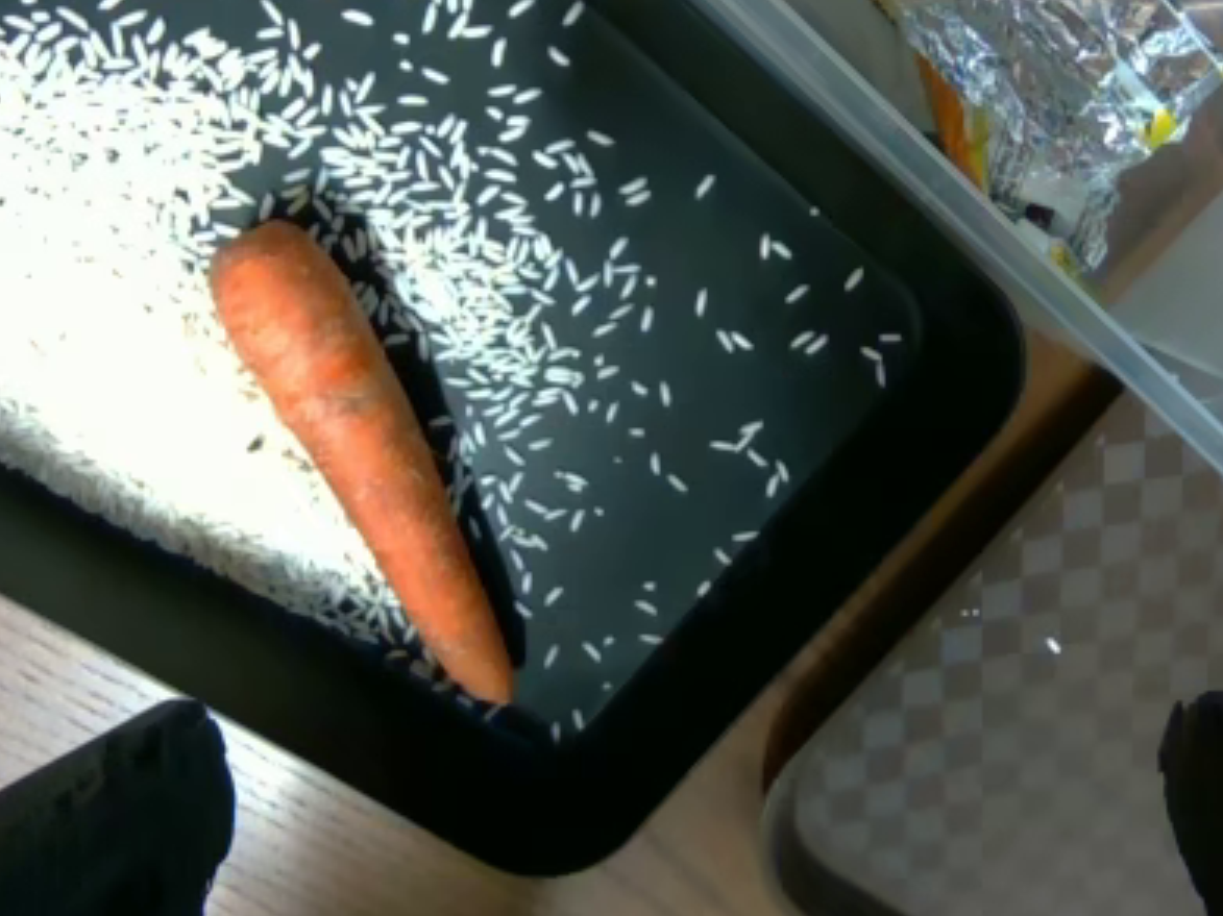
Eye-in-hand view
Let me know the length of the orange carrot @ 295,326. Round it.
Around 13 cm, longest side.
Determine whether the orange carrot @ 295,326 is wider than 1 cm.
Yes
From this vantage point, how far off is the orange carrot @ 295,326? Round it.
That's 22 cm.
How far from the camera would you say the black tray @ 539,801 is? Round it.
Roughly 28 cm.
